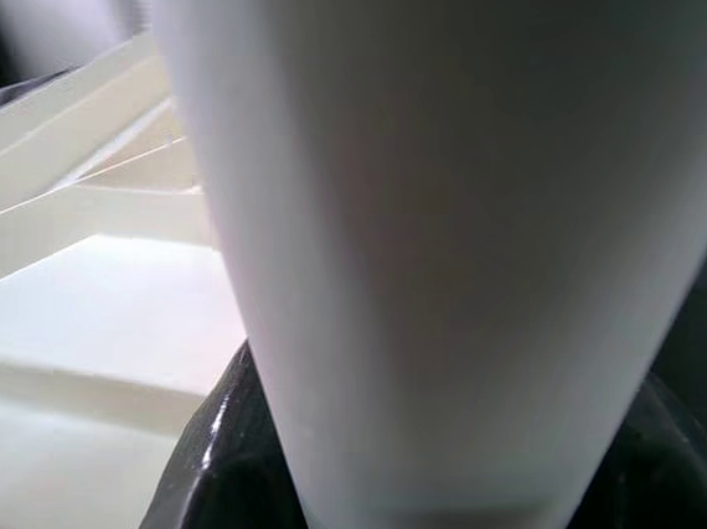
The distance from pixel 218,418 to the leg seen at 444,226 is 3.7 centimetres.
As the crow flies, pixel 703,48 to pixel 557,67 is 1.2 centimetres.
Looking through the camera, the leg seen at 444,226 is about 4.7 centimetres away.
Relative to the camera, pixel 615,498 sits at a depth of 5.8 centimetres.
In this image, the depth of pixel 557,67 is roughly 3.9 centimetres.
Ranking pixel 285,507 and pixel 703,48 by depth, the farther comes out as pixel 285,507.
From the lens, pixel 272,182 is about 5.1 centimetres away.
